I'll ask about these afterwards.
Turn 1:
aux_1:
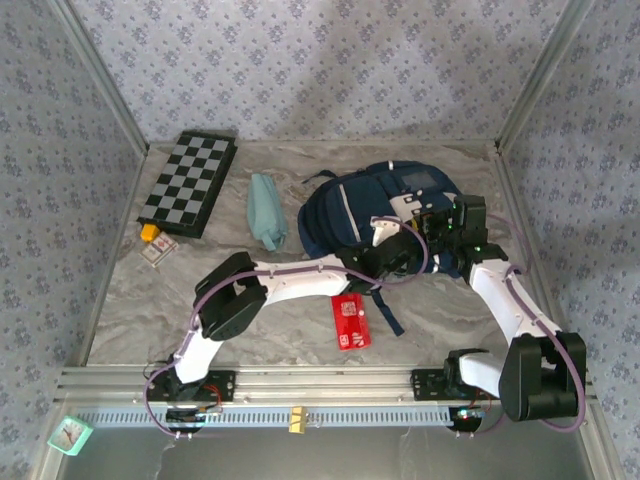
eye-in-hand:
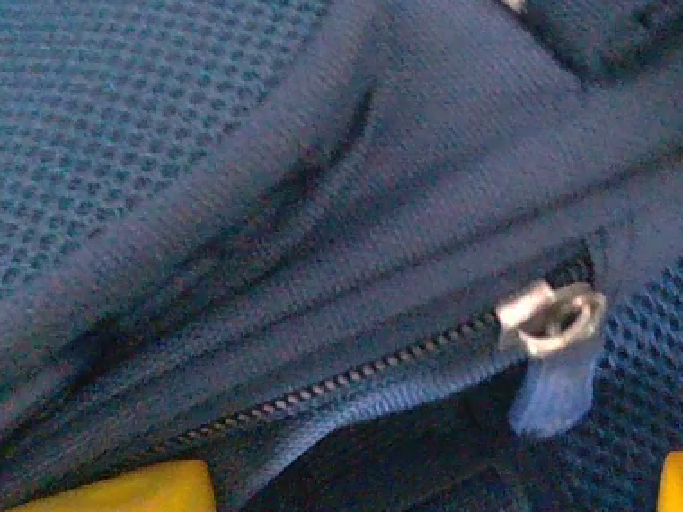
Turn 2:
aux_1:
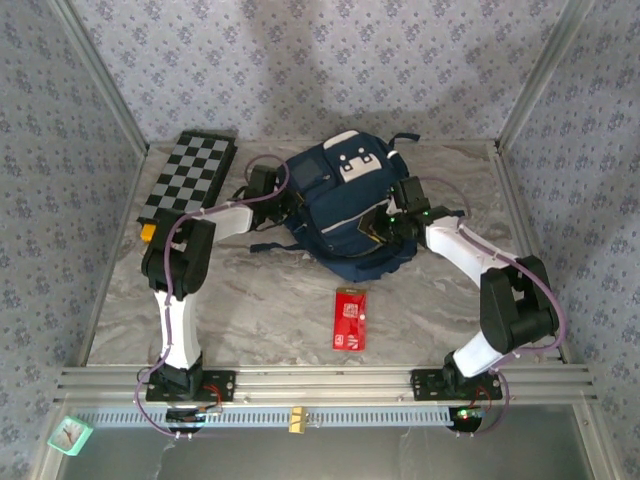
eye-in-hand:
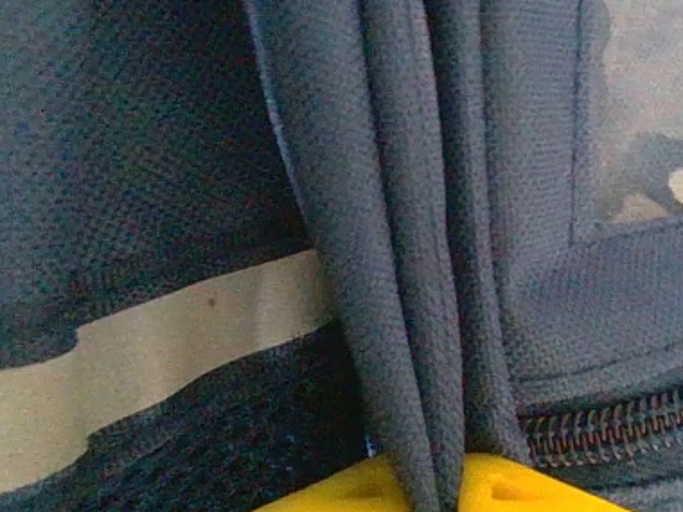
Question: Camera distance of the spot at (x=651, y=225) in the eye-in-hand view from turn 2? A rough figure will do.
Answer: 11cm.

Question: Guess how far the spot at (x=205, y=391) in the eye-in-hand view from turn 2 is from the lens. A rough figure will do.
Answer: 10cm.

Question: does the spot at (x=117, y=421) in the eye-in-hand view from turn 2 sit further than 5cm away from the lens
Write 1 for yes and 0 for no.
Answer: 1

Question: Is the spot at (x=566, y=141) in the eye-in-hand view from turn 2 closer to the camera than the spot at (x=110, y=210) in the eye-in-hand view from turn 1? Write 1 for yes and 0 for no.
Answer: 0

